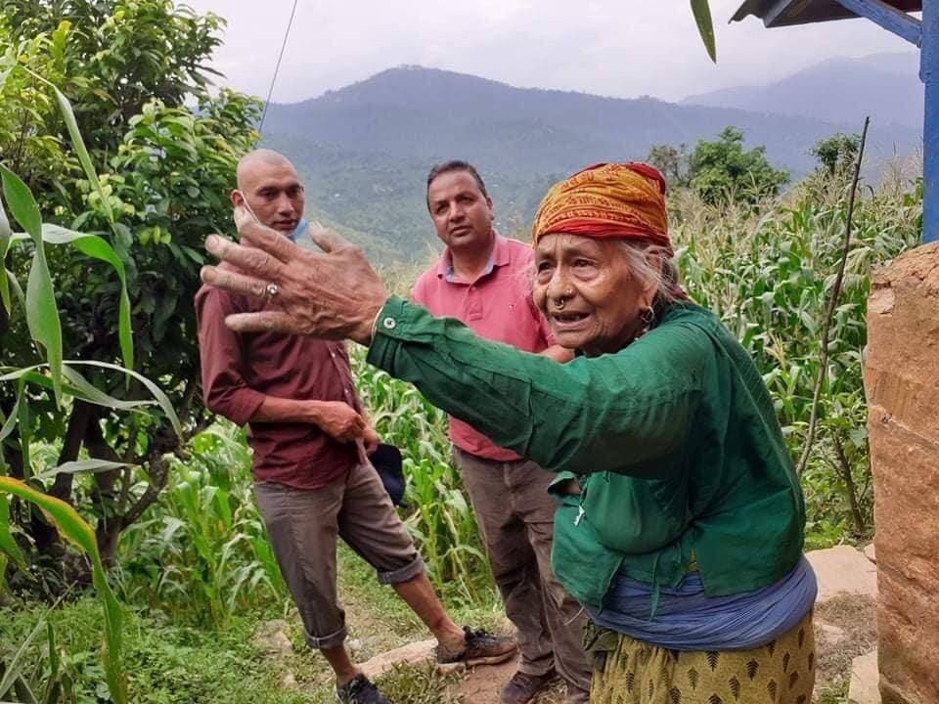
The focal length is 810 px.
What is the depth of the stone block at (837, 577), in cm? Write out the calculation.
Edges: (812, 567), (876, 567)
Real size ≈ 23.2 cm
Size in the image = 876 − 812 = 64 px
Distance from the camera = focal length × real size / size in the image = 810 × 23.2 / 64 = 293.6 cm
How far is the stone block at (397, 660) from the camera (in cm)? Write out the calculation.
Edges: (361, 670), (435, 647)
Real size ≈ 28.9 cm
Size in the image = √((435 − 361)² + (670 − 647)²) = 77 px
Distance from the camera = focal length × real size / size in the image = 810 × 28.9 / 77 = 304.0 cm
